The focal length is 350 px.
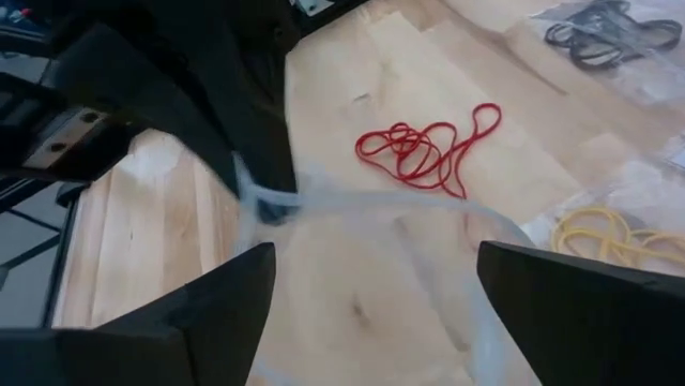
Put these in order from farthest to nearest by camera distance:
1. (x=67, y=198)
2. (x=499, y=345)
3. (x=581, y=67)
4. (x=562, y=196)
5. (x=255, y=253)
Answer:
(x=67, y=198) > (x=581, y=67) > (x=562, y=196) > (x=499, y=345) > (x=255, y=253)

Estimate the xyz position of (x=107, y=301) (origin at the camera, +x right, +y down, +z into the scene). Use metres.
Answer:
(-0.239, 0.107, 0.346)

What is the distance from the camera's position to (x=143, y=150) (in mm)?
475

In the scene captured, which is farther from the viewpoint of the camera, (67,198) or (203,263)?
(67,198)

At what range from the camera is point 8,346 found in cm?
3.5

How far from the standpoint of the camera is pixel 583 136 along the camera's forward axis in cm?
26.0

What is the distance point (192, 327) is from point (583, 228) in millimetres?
249

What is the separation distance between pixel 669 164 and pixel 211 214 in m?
0.380

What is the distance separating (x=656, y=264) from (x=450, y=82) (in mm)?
219

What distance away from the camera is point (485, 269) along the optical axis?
101mm

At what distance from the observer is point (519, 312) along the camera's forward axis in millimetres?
85

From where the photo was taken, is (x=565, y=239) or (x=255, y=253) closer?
(x=255, y=253)

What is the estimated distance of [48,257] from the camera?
1.386 ft

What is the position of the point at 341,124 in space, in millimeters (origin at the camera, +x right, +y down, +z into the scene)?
(-2, -74, 361)

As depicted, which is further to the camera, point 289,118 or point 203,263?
point 289,118

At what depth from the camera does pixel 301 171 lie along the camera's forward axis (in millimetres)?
348

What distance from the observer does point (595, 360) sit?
6.4 centimetres

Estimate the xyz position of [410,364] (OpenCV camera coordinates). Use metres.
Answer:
(0.043, 0.108, 0.222)

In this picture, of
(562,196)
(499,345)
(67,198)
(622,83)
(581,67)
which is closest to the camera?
(499,345)

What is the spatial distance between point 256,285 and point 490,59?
336 mm

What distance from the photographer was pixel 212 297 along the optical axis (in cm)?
7.0

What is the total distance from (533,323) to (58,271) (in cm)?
49.8

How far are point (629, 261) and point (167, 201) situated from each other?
0.423m
